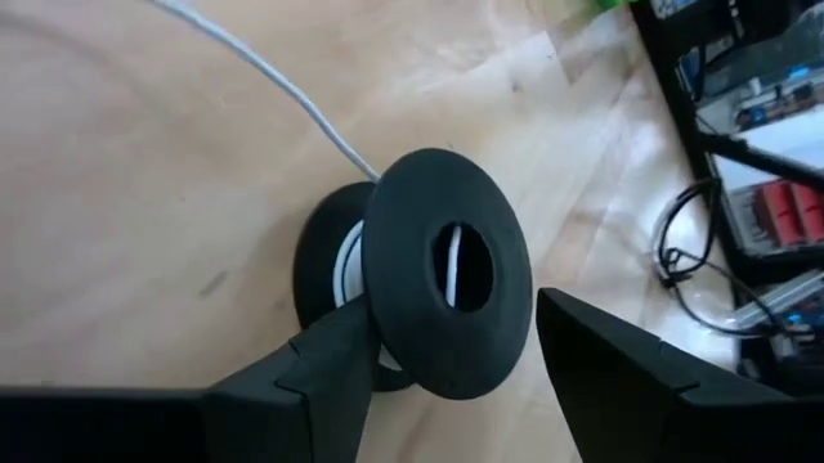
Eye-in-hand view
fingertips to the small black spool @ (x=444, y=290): 0.7 cm.
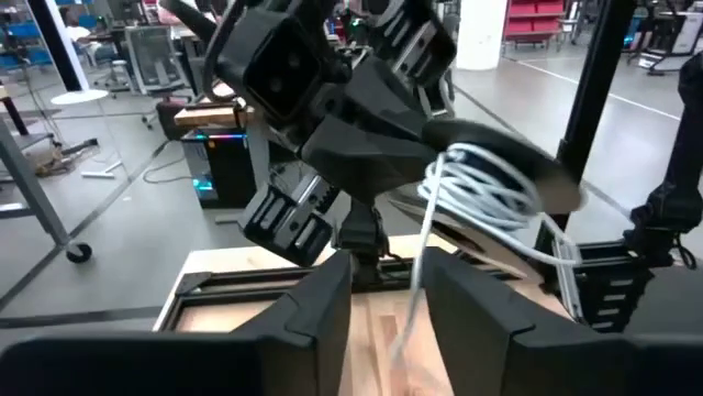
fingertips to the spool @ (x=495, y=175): 5.4 cm.
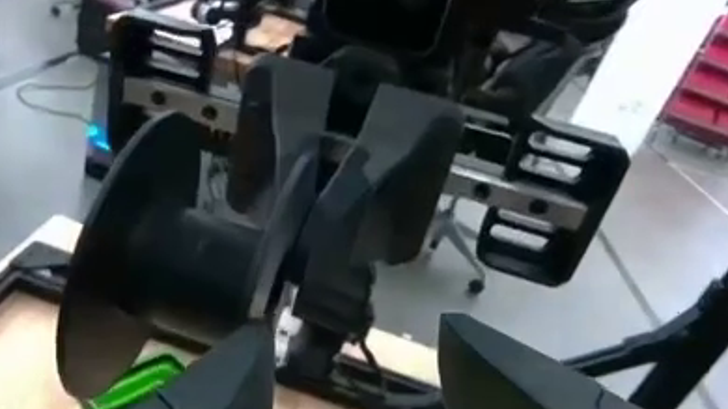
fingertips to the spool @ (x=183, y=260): 4.4 cm.
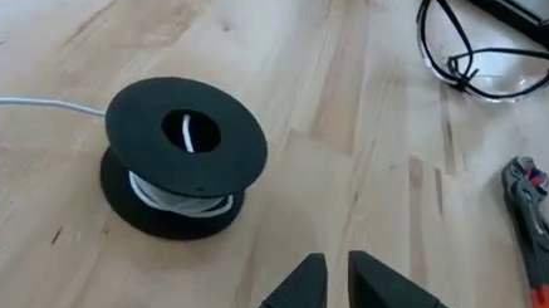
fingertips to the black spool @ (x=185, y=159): 7.8 cm.
